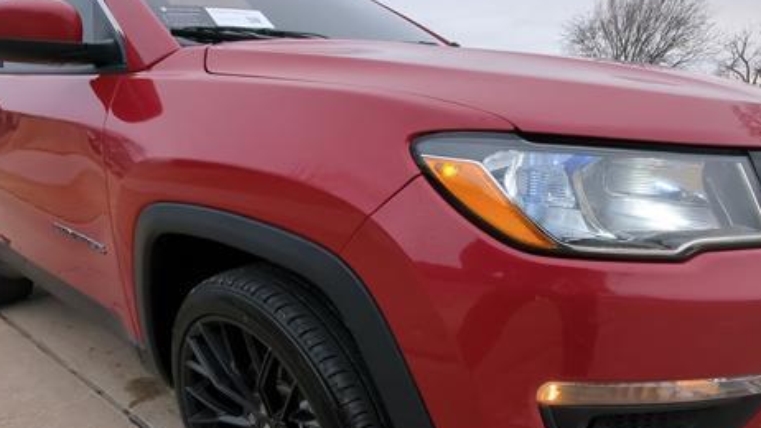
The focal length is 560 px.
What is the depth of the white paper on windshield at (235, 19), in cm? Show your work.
Endpoints: (209, 16), (270, 20)
Actual size ~ 18.9 cm
Size in the image = sqrt((270 - 209)**2 + (20 - 16)**2) = 61 px
Distance = focal length * actual size / size in the image = 560 * 18.9 / 61 = 173.5 cm
